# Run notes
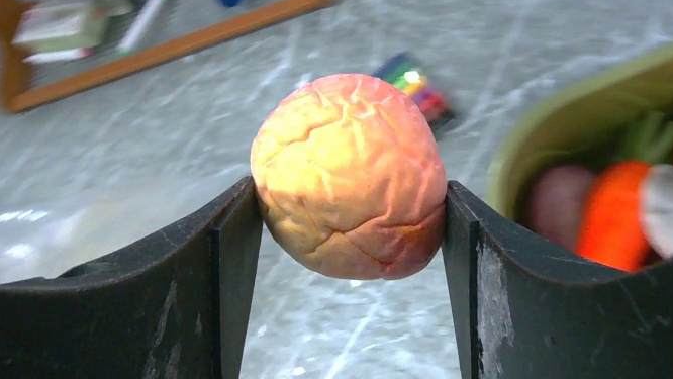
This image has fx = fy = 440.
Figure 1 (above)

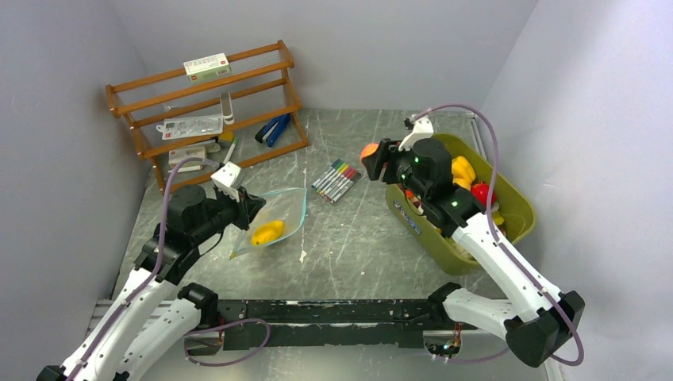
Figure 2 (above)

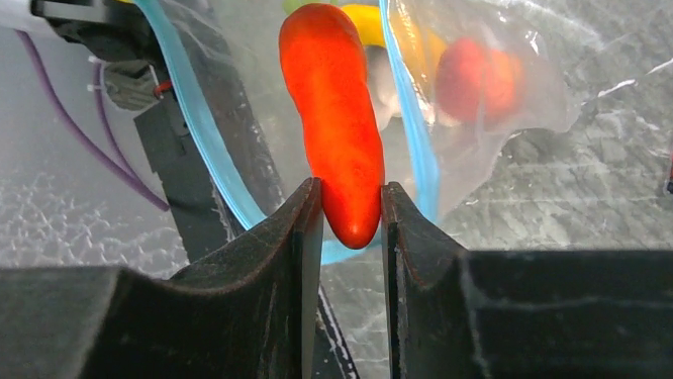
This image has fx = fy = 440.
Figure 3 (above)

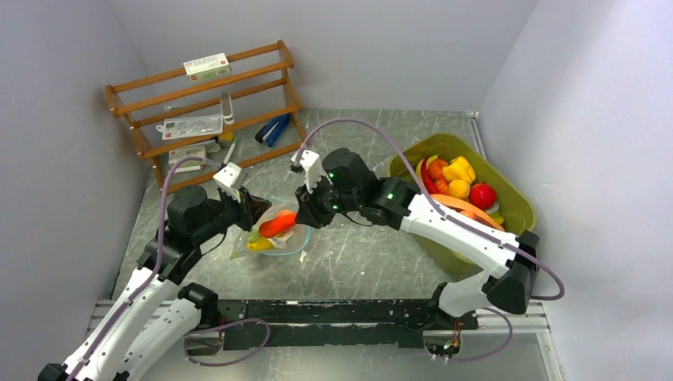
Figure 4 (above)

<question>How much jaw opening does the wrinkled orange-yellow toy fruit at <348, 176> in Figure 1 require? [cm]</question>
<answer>About 5.5 centimetres</answer>
